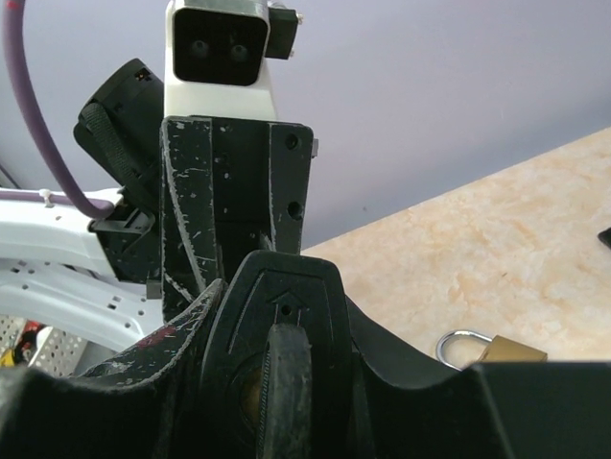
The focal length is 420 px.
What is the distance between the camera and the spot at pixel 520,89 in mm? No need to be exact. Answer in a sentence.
The spot at pixel 520,89 appears at a camera distance of 674 millimetres.
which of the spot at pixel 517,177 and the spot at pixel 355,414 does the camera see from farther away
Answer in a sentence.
Between the spot at pixel 517,177 and the spot at pixel 355,414, the object deeper in the scene is the spot at pixel 517,177.
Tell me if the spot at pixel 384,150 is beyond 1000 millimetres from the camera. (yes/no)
No.
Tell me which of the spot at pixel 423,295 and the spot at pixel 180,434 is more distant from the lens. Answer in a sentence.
Out of the spot at pixel 423,295 and the spot at pixel 180,434, the one further from the camera is the spot at pixel 423,295.
